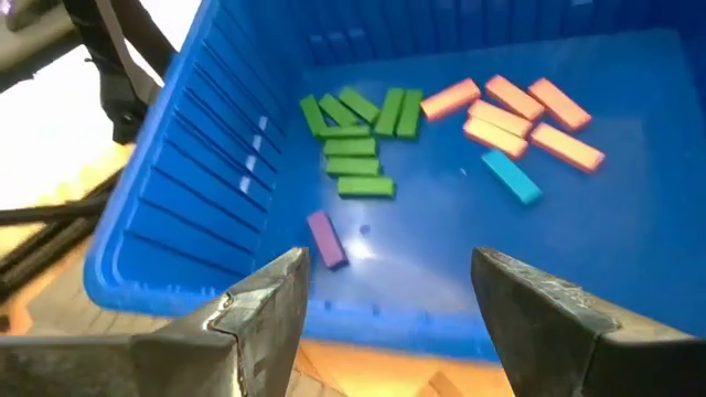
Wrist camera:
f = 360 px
Depth check: is point (x=644, y=203) in front of point (x=523, y=129) from the camera's point of view? (Y/N) Y
Need the closer of point (x=554, y=77) and point (x=149, y=372) to the camera. Point (x=149, y=372) is the nearer one.
What depth would a depth sensor at the camera report for point (x=359, y=165), in millimetres? Somewhere near 473mm.
Depth reading at point (x=524, y=317), in millimetres? Estimated at 77mm.
Give me the depth of point (x=570, y=29). (in millimetres) Depth: 453mm.
I want to know how far point (x=570, y=29) is from point (x=644, y=203). (in millimetres) My estimate is 240mm.
